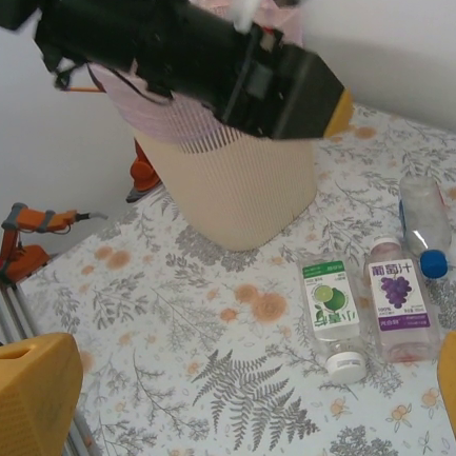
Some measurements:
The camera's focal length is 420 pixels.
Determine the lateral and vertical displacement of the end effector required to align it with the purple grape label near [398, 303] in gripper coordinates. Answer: right: 6.2in; down: 9.3in
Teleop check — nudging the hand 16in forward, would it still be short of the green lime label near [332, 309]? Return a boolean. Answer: false
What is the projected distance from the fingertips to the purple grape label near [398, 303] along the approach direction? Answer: 11.7in
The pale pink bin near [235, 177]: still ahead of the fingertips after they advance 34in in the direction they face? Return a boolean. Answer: false
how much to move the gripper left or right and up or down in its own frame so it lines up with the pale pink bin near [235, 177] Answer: left: 1.1in; down: 5.3in
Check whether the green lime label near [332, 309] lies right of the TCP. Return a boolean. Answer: true
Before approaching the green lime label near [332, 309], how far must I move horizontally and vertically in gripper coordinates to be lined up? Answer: right: 3.4in; down: 9.8in
